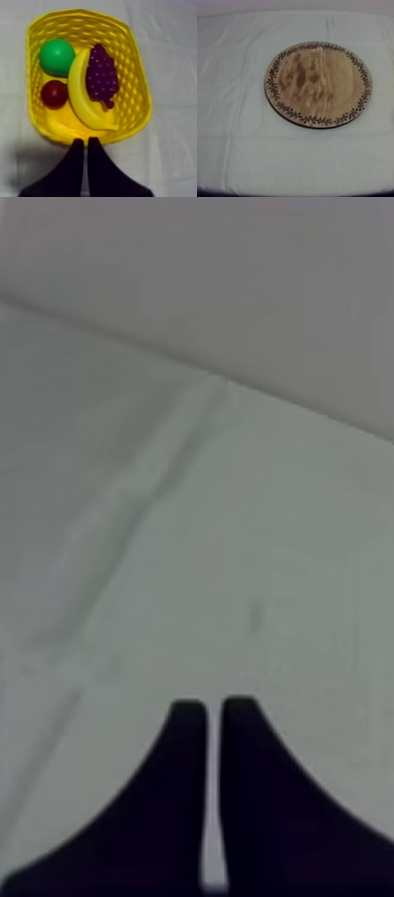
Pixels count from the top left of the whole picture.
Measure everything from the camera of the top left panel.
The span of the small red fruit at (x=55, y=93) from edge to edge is 4 centimeters.
